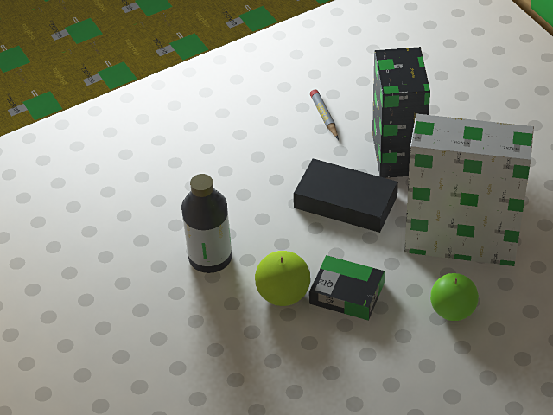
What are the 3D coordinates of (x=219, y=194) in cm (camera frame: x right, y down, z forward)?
(-7.7, -1.7, 172.5)

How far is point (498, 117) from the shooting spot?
1977 millimetres

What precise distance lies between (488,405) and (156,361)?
0.433 metres

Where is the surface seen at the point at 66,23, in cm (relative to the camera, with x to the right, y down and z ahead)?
(-53.1, -46.5, 326.6)

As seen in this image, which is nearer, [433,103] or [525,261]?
[525,261]

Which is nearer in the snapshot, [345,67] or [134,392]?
[134,392]

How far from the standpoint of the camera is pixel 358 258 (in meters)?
1.800

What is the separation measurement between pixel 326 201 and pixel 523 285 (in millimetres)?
298

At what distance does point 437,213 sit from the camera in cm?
173.1

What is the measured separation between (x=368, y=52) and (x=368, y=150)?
223mm

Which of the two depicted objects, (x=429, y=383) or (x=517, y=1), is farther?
(x=517, y=1)

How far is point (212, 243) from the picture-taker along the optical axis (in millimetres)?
1747

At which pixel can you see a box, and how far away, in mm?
(346, 287), 1731 mm

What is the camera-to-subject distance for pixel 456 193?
1693mm

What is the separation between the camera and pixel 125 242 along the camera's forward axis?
183.7cm

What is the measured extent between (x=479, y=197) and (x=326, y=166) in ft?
0.891

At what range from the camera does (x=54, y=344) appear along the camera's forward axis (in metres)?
1.722

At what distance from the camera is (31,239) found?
1847 millimetres
